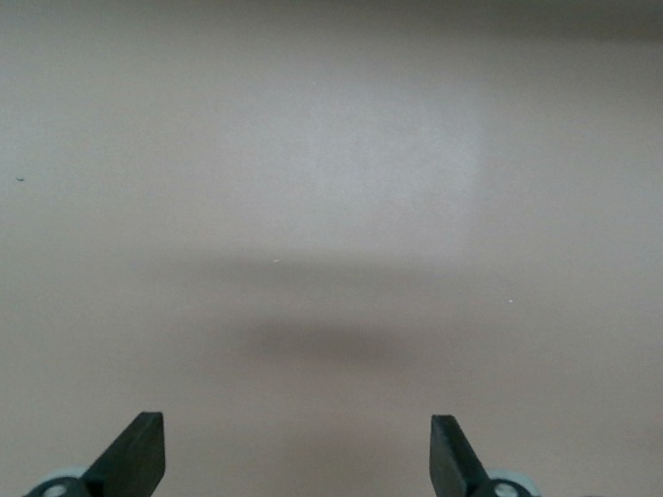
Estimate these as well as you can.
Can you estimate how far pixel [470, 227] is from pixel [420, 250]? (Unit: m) 0.062m.
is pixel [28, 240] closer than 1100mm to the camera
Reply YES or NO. YES.
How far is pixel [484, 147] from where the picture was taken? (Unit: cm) 50.3cm.
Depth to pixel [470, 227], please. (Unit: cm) 51.2cm.
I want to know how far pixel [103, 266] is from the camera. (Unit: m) 0.526m.
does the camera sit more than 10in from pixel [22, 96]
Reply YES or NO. YES.
